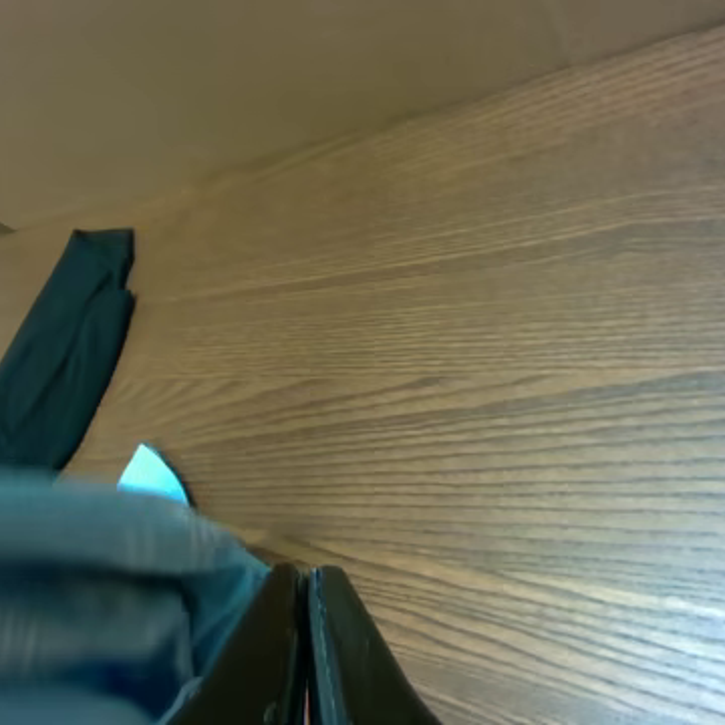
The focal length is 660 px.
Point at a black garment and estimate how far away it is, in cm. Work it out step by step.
Location: (21, 431)
Edges: (1, 464), (132, 245)
Span in the image = √((132 - 1)² + (464 - 245)²) = 255 px
True span ≈ 28.0 cm
Distance from the camera = focal length × true span / span in the image = 660 × 28.0 / 255 = 72.5 cm
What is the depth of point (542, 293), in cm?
42.3
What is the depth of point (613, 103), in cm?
45.5
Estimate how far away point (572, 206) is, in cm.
43.8
